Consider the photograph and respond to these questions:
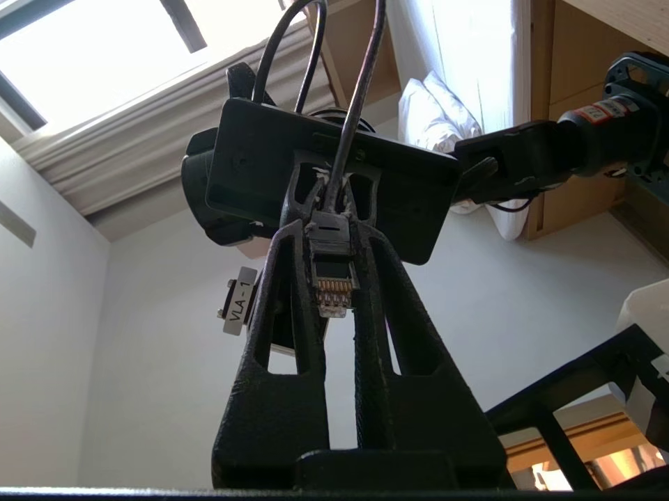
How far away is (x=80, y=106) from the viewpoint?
2320 millimetres

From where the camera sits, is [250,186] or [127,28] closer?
[250,186]

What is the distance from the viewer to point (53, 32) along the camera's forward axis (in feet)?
6.963

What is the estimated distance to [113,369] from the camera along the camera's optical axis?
209.4 centimetres

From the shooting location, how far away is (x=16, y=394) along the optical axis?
1645 millimetres

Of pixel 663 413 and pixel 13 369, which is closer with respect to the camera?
pixel 663 413

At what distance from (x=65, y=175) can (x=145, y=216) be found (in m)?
0.530

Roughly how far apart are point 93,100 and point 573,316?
2.497 m

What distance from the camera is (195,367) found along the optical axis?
2.031 meters

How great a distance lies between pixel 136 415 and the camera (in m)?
1.921

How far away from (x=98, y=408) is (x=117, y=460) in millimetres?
291

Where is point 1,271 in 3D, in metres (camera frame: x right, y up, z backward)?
(-1.440, -0.089, -1.799)

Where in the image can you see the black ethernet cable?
(349, 104)

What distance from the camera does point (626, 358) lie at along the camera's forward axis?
0.837 feet

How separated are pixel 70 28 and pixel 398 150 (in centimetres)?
259.8

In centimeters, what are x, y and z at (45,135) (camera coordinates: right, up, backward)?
(-149.9, 60.0, -218.8)

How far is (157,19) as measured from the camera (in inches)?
87.47

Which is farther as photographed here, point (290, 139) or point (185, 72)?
point (185, 72)
